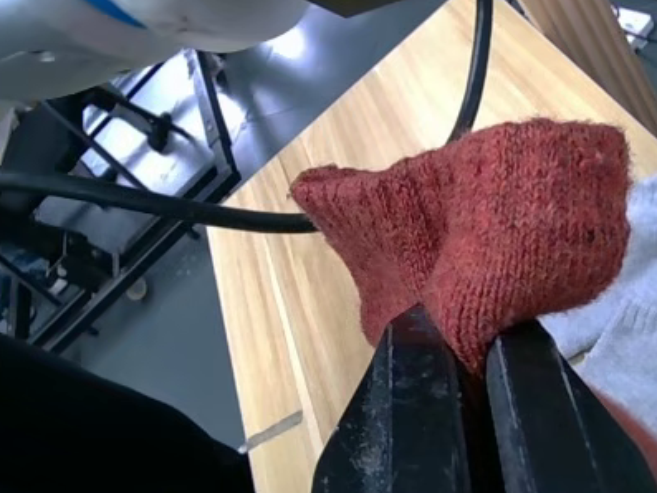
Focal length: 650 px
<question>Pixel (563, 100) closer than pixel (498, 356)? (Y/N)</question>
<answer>N</answer>
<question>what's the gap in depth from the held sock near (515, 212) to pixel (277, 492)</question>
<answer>29.2 cm</answer>
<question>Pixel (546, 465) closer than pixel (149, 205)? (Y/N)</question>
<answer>Y</answer>
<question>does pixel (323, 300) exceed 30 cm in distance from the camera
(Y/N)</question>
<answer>Y</answer>
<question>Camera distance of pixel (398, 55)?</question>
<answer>49.0 cm</answer>
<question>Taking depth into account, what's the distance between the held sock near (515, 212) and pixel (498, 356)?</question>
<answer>1.9 cm</answer>
